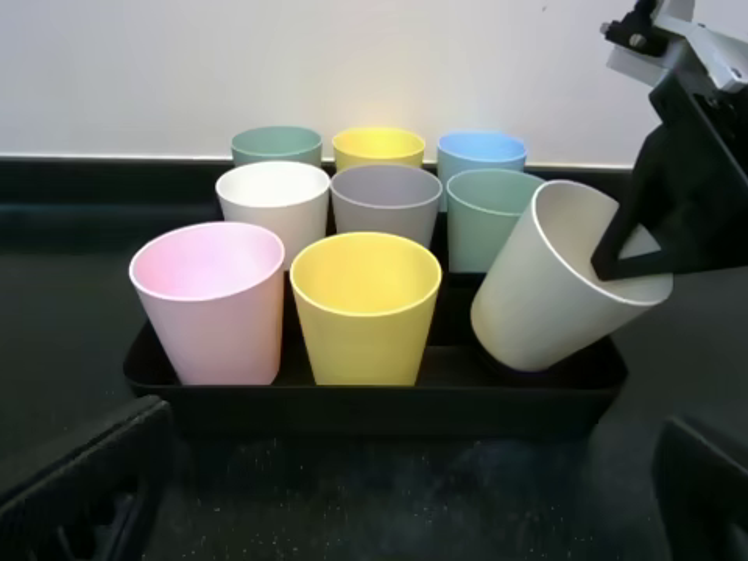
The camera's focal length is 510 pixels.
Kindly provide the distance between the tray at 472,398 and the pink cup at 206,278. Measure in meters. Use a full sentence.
The distance of the tray at 472,398 from the pink cup at 206,278 is about 0.166 m.
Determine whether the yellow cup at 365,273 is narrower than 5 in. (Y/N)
Y
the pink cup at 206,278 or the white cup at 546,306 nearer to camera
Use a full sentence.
Of the pink cup at 206,278 and the white cup at 546,306, nearest the camera position is the white cup.
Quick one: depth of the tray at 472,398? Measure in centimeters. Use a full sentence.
In camera coordinates, the tray at 472,398 has a depth of 25.5 cm.
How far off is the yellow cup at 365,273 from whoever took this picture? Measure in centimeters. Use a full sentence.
The yellow cup at 365,273 appears at a camera distance of 29.1 cm.
